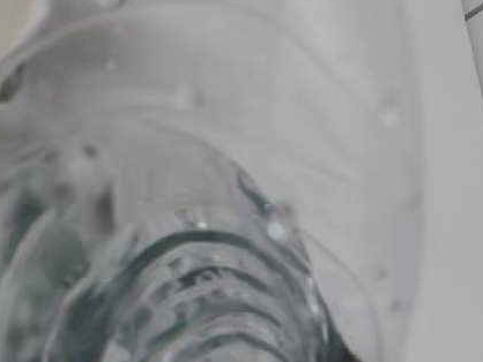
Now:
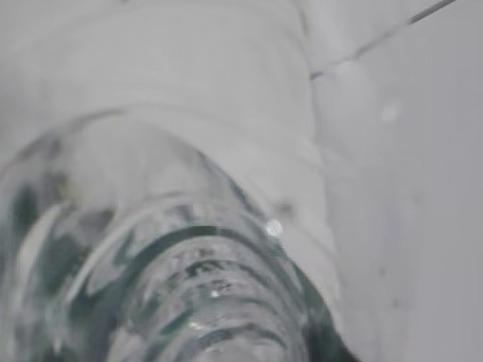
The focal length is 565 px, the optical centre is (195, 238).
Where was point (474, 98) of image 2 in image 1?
out of view
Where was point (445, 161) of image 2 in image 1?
out of view
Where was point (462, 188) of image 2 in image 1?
out of view
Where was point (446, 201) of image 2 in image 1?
out of view
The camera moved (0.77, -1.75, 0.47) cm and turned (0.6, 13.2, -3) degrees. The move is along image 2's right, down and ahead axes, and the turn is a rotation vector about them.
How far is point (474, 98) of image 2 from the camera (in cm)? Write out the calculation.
Same point in image 1: out of view, so can't triangulate
Depth ≈ 38.8 cm
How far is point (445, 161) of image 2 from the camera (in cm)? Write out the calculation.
Same point in image 1: out of view, so can't triangulate
Depth ≈ 40.8 cm
